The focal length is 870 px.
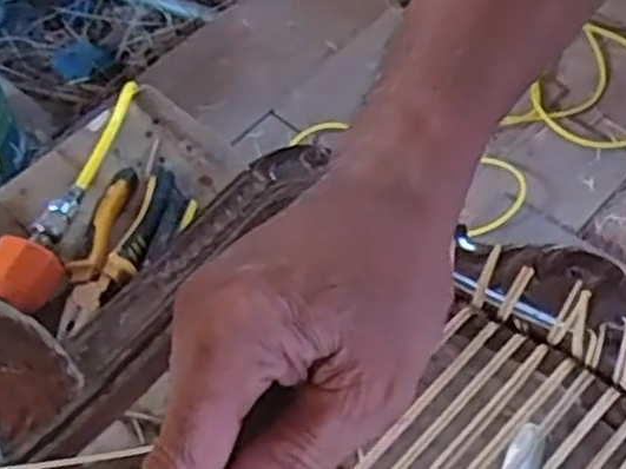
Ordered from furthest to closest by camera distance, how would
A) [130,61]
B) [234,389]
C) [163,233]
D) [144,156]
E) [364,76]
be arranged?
[130,61] → [364,76] → [144,156] → [163,233] → [234,389]

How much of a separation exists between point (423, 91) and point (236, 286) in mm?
95

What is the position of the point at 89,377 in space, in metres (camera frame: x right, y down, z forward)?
(-0.128, 0.082, 0.502)

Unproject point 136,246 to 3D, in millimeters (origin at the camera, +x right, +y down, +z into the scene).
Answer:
(-134, 9, 664)

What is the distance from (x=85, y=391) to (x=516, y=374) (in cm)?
24.3

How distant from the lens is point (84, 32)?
1.994 m

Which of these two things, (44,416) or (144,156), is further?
(144,156)

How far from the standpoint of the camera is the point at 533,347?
493 mm

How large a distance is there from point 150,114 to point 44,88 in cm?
123.3

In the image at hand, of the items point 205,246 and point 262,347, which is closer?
point 262,347

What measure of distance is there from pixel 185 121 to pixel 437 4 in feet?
1.532

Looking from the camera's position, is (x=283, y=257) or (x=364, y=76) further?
(x=364, y=76)

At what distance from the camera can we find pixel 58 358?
45.8 cm

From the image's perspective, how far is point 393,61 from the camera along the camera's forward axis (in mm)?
321

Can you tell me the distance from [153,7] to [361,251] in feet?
6.229

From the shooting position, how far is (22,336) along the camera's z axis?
43.7 centimetres

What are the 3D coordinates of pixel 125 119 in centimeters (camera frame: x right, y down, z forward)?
(-15.9, -9.8, 74.7)

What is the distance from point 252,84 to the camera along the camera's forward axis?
1.873 metres

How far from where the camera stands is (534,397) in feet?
1.569

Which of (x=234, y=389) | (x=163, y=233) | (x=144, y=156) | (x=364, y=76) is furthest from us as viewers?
(x=364, y=76)

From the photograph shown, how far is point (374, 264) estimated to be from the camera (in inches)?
10.89

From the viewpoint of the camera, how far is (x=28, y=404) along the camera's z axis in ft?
1.506

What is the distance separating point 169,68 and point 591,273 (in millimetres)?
1475
